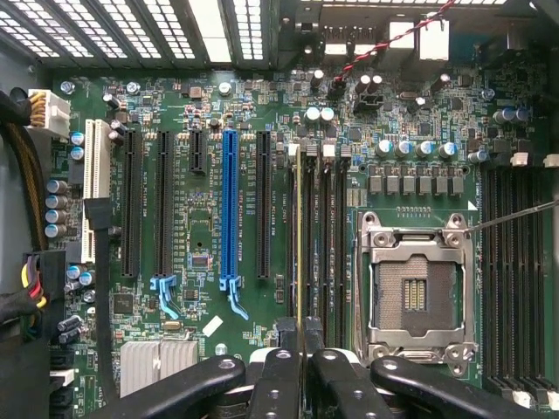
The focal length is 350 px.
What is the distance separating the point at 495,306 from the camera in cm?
21.5

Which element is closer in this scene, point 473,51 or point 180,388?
point 180,388

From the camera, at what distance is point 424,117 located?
8.69 inches

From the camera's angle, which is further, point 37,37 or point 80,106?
point 80,106

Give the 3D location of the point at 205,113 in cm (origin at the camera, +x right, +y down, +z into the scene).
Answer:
(-4.6, -6.4, 21.9)

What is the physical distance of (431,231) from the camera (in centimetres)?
21.5

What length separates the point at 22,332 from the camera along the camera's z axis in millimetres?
189

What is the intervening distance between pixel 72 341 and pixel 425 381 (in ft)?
0.690

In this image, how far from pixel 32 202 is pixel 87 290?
62mm

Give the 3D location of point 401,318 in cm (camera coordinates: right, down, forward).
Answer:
(7.6, 6.5, 21.3)

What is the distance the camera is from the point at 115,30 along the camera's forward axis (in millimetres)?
177

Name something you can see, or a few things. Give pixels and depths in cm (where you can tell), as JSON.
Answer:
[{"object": "green motherboard", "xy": [210, 114], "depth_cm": 21.9}, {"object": "open silver processor socket", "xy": [418, 298], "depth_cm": 21.4}, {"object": "ram", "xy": [299, 245]}]

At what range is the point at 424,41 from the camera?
0.193 metres

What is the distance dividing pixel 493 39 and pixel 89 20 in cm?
23.1

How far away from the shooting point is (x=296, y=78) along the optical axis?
0.723 ft

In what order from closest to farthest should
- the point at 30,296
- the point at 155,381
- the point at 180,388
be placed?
the point at 180,388, the point at 30,296, the point at 155,381

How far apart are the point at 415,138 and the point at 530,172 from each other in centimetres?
7.6

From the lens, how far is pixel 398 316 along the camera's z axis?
0.213 meters
